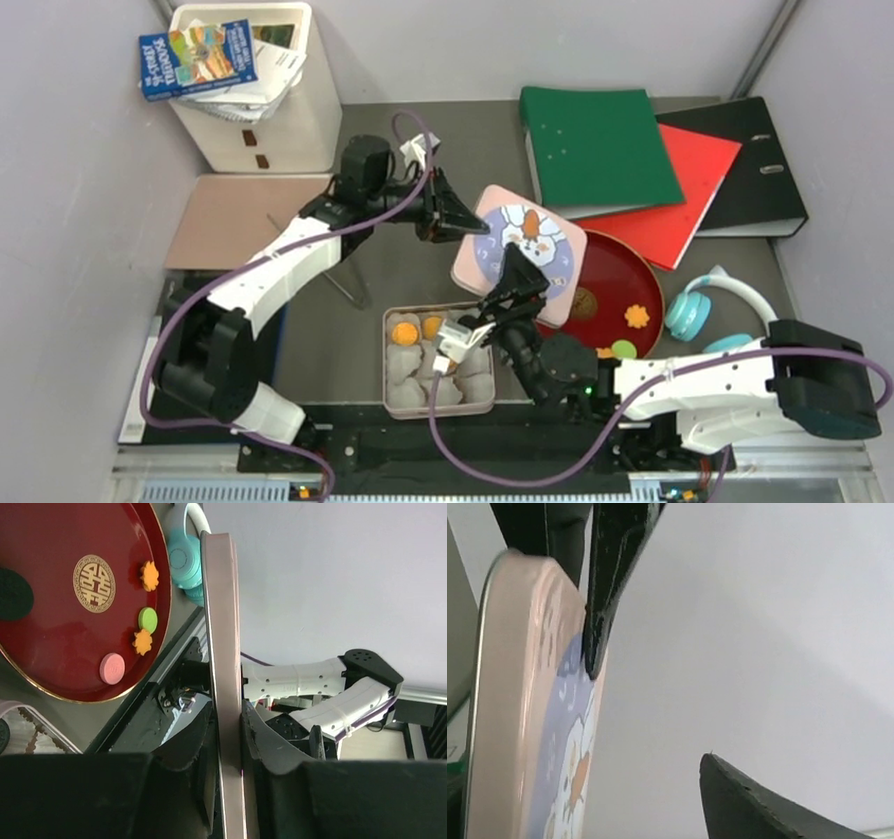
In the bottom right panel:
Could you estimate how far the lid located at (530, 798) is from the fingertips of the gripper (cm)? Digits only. 5.6
